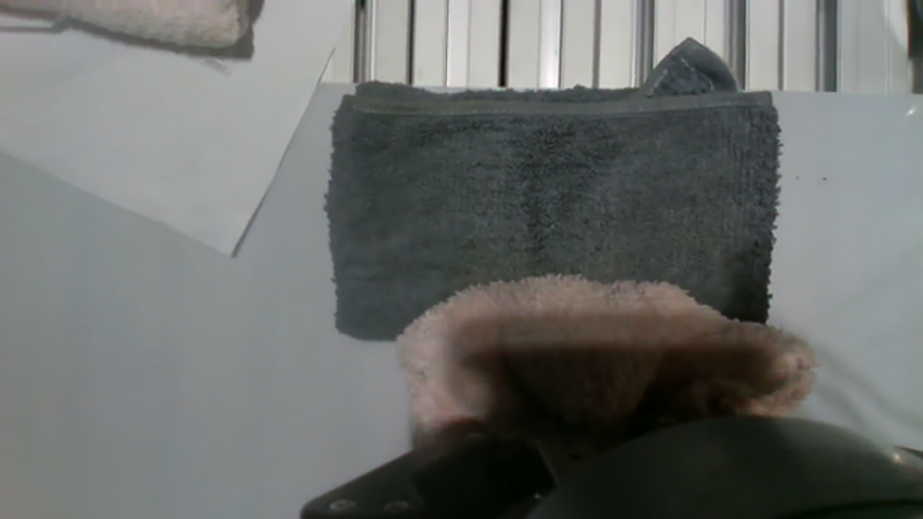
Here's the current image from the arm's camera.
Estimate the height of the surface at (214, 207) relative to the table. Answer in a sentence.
It's 0.0cm up.
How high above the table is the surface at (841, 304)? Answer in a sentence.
Its height is 0.0cm.
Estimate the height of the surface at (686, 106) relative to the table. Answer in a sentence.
It's 5.0cm up.
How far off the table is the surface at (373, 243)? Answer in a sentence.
Its height is 4.8cm.
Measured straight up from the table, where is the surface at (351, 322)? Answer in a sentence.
Its height is 3.4cm.
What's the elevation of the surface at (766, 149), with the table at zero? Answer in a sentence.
Its height is 5.4cm.
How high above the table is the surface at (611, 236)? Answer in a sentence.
It's 4.4cm up.
